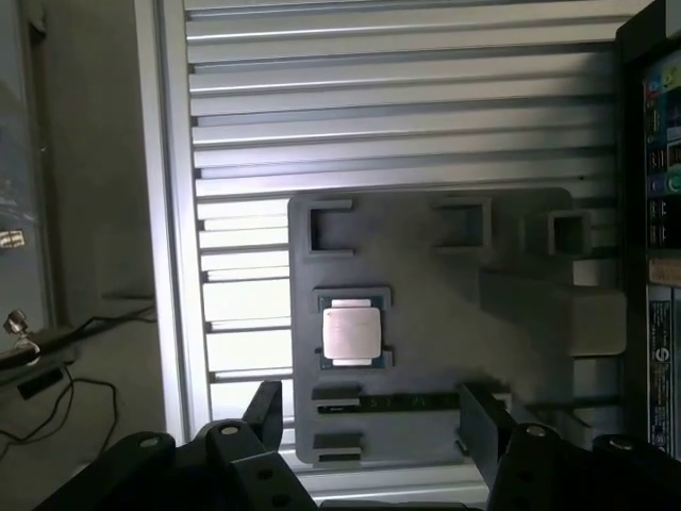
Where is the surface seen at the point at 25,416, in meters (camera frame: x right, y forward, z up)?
(-0.888, 1.168, -0.442)

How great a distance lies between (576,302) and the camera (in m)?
0.178

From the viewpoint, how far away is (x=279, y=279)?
1.052 ft

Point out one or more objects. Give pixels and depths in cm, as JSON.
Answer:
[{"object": "grey tray", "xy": [436, 282], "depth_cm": 31.5}, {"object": "ribbed aluminium table", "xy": [372, 105], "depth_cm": 31.6}, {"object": "cpu", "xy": [351, 329], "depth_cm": 30.1}]

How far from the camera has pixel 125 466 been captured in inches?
3.29

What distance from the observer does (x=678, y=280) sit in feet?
0.899

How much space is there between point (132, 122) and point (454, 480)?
3.825ft

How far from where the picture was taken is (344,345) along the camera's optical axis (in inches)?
11.84

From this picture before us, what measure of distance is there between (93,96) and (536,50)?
1.186 metres

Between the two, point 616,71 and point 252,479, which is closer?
point 252,479

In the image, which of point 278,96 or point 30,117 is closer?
point 278,96

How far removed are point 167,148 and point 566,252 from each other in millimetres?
302

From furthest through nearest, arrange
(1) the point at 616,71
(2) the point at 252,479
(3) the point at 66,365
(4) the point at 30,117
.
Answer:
(3) the point at 66,365, (4) the point at 30,117, (1) the point at 616,71, (2) the point at 252,479

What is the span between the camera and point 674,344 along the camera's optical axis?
0.302m

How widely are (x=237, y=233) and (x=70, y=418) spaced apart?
1.185m

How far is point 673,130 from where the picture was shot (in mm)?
273

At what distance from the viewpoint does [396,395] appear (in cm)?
31.7

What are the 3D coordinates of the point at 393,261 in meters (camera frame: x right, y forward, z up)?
(0.040, 0.314, -0.001)
